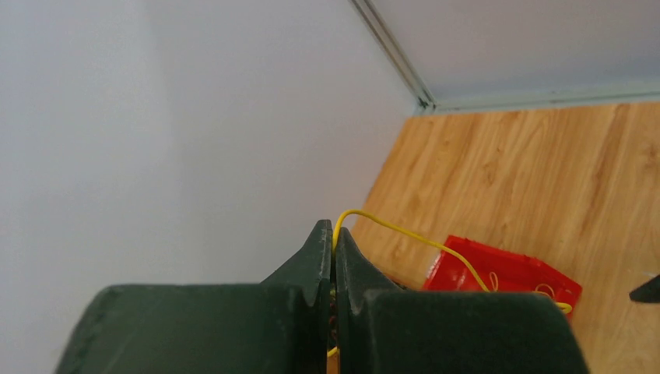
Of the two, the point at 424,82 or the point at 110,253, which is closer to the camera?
the point at 110,253

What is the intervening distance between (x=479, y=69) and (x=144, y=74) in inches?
26.21

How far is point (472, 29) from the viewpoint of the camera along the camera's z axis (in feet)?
2.21

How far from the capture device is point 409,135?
852mm

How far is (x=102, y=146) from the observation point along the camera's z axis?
0.47 metres

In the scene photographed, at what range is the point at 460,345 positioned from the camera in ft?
0.10

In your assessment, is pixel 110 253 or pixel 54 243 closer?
pixel 54 243

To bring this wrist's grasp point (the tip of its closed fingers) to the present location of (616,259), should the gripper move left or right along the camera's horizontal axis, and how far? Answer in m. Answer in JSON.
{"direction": "right", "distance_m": 0.384}

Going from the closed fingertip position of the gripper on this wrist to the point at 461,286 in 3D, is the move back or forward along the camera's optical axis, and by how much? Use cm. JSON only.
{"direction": "forward", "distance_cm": 39.0}

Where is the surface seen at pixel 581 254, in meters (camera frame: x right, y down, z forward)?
(0.355, 0.092, 0.482)

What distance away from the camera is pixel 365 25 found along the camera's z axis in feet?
2.51

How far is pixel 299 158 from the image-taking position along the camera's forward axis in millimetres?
688

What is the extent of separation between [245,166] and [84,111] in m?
0.25

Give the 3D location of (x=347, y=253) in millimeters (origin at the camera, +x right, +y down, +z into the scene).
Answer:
(4, 20, 107)

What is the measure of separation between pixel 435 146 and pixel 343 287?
738 mm

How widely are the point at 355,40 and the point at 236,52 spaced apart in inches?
11.47

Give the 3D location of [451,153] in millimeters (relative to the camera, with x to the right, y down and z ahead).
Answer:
(253, -80, 734)

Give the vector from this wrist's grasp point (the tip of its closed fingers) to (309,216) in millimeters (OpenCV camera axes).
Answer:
(-56, 38, 572)

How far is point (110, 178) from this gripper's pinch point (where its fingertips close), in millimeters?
466

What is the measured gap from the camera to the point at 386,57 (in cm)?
82.0

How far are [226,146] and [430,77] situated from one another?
0.54 metres

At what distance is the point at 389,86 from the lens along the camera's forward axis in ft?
2.76

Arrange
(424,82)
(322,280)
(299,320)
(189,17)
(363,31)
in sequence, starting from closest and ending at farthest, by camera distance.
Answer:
(299,320), (322,280), (189,17), (363,31), (424,82)

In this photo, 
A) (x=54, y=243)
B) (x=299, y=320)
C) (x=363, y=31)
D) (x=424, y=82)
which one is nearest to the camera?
(x=299, y=320)

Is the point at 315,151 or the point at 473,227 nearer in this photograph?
the point at 473,227

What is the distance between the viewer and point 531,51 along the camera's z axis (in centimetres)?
65.3

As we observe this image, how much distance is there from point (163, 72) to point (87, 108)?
116 millimetres
